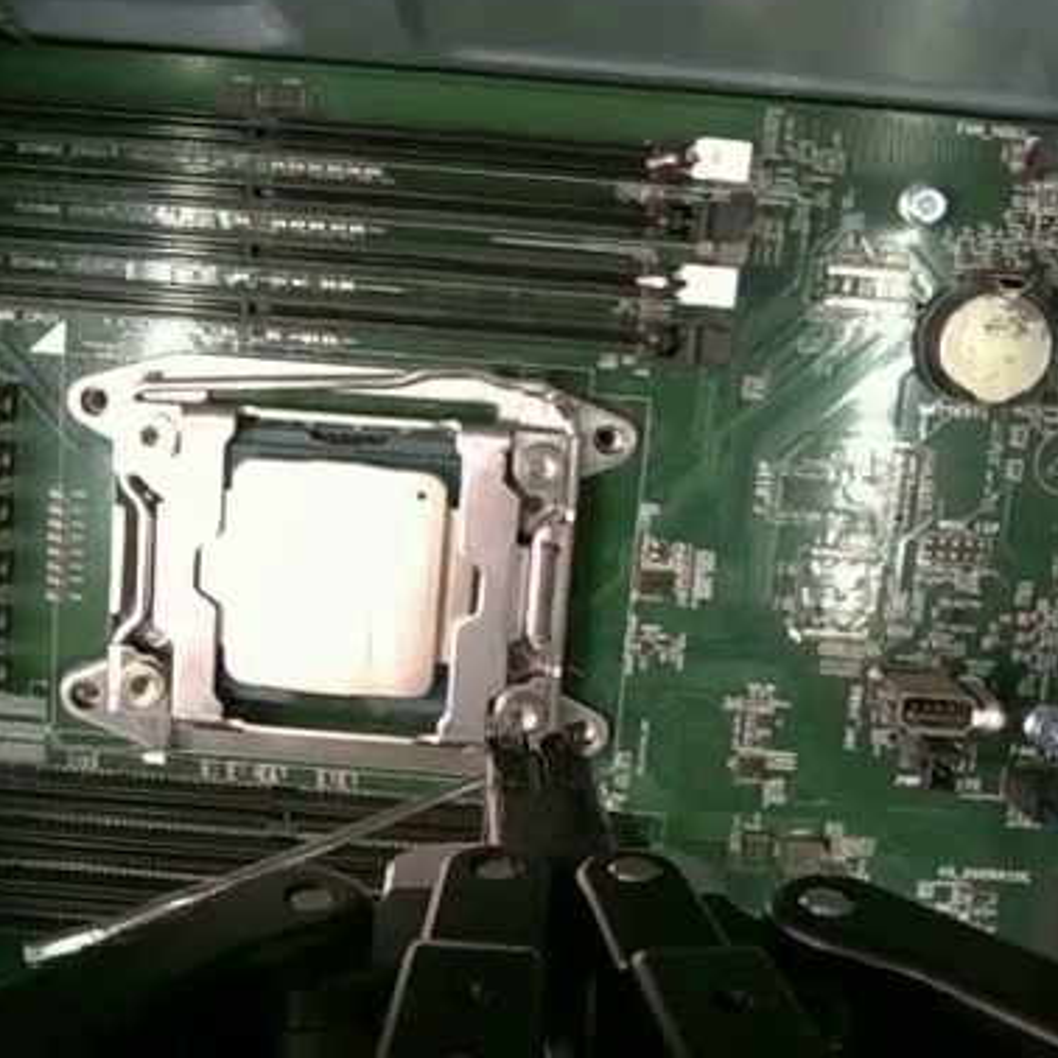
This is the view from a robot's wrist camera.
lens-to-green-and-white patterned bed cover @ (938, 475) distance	Not in this picture.
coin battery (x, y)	(983, 342)
